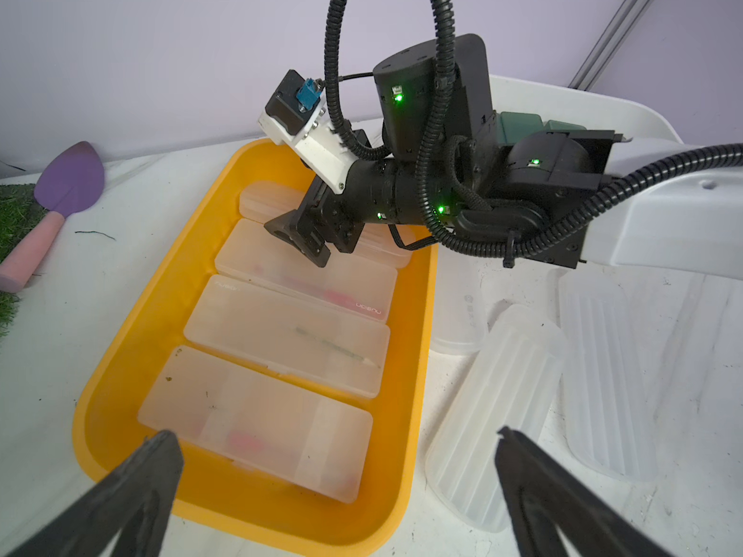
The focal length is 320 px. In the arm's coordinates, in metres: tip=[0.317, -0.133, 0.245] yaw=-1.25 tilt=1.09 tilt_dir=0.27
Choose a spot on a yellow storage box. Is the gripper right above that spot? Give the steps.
Yellow storage box: at (127, 342)
Where the gripper would land: (319, 489)
Error right in the picture ≈ -0.162 m
Error up in the picture ≈ 0.091 m
Picture right, in the arm's axes = (cos(yaw), sin(yaw)) = (cos(-1.25), sin(-1.25)) = (0.315, -0.949)
Picture up, in the arm's axes = (-sin(yaw), cos(yaw)) = (0.949, 0.315)
Move = error right × picture right + error up × picture up = -0.162 × (0.315, -0.949) + 0.091 × (0.949, 0.315) = (0.035, 0.182) m
New position = tip + move = (0.317, -0.133) + (0.035, 0.182) = (0.352, 0.049) m
Distance to move = √(0.035² + 0.182²) = 0.185 m
Lined up (within 0.02 m)? 0.185 ≥ 0.02, so no
